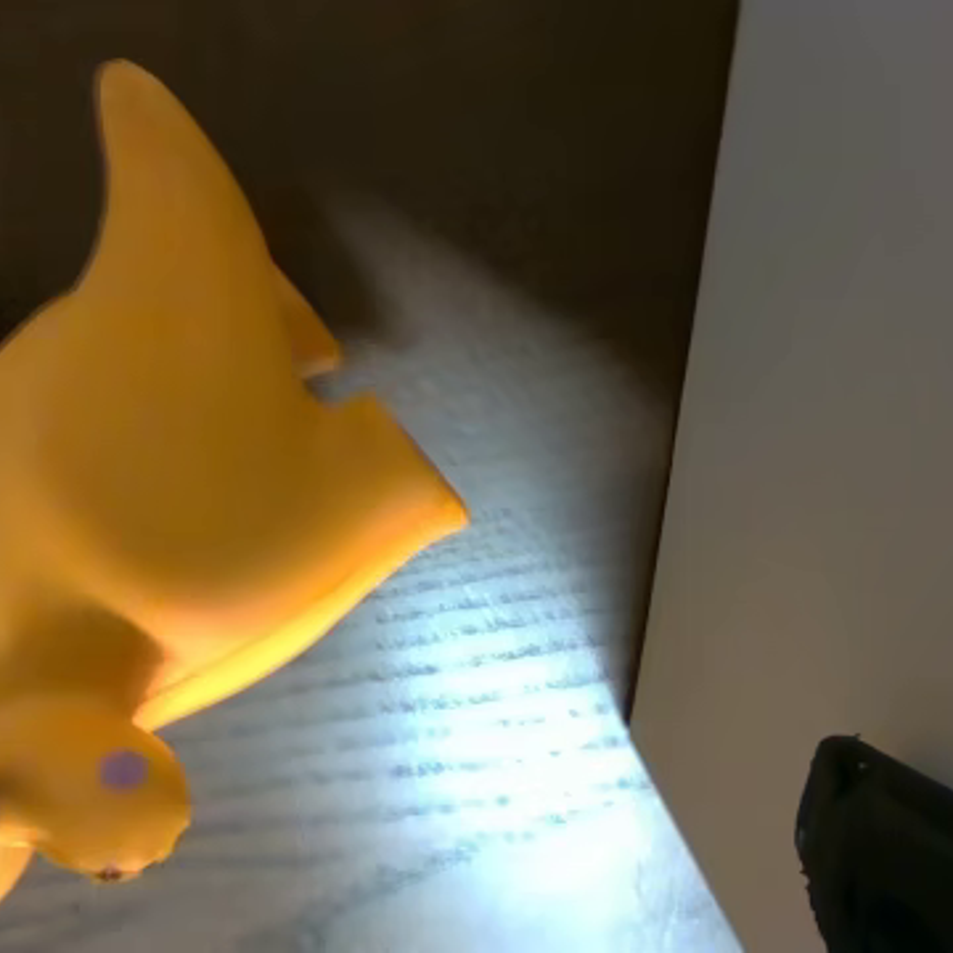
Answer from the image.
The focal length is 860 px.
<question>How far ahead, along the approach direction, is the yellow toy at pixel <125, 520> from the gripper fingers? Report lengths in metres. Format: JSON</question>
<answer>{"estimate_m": 0.020}</answer>
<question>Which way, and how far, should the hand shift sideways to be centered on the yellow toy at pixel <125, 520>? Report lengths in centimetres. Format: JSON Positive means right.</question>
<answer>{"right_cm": -3.0}</answer>
